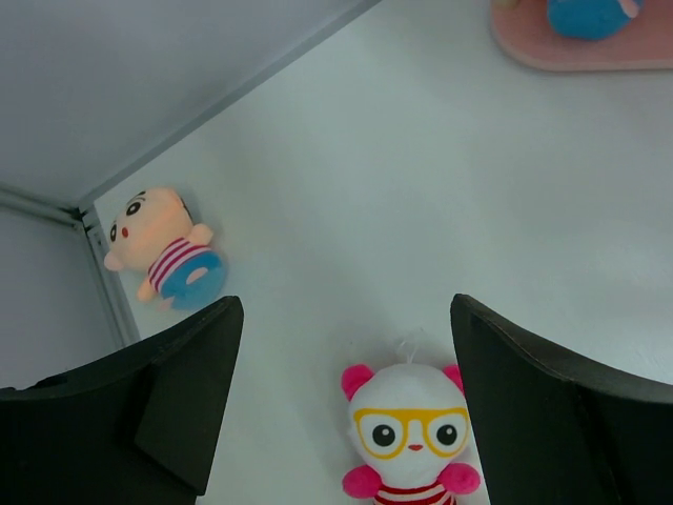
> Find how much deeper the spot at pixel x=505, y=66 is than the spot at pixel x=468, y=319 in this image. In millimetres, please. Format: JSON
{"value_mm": 389}
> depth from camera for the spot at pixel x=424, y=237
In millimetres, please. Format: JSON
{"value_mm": 500}
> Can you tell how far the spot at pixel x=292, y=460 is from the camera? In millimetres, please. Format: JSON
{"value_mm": 491}
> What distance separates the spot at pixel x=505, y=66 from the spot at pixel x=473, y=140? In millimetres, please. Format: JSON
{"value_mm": 106}
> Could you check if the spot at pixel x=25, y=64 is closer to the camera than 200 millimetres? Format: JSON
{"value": false}
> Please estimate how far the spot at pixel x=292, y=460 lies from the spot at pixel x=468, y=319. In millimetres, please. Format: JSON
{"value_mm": 442}
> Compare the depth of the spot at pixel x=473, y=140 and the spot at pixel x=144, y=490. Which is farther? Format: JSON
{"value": "spot at pixel x=473, y=140"}
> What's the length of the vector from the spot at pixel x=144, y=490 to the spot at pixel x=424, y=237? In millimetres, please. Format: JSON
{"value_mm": 446}
